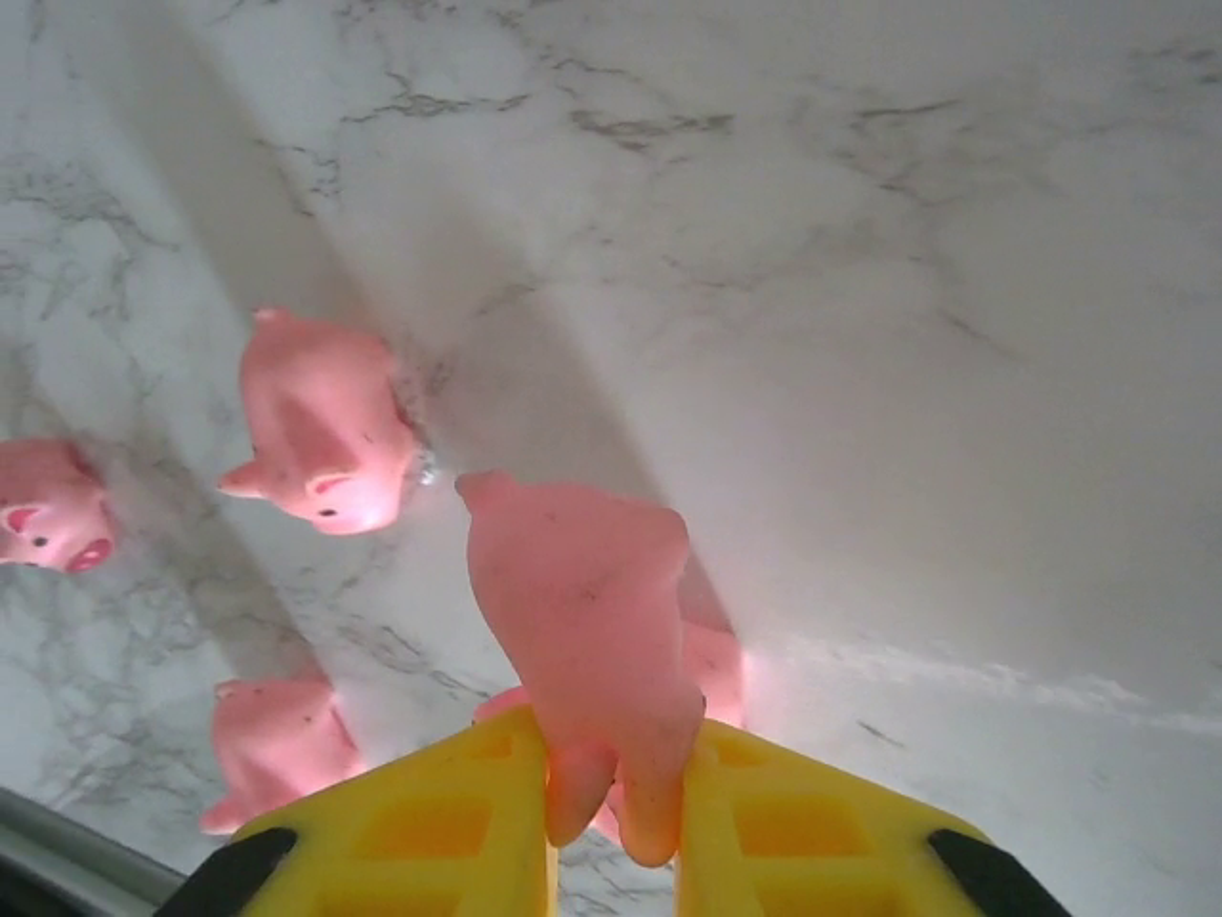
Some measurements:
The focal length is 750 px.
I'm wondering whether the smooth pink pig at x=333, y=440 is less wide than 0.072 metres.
Yes

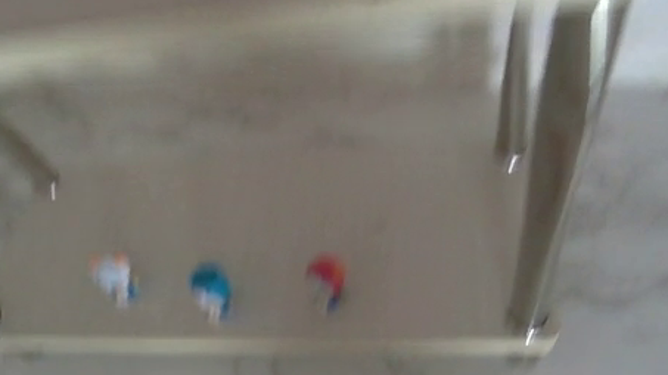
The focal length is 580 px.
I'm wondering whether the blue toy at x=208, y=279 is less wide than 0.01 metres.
No

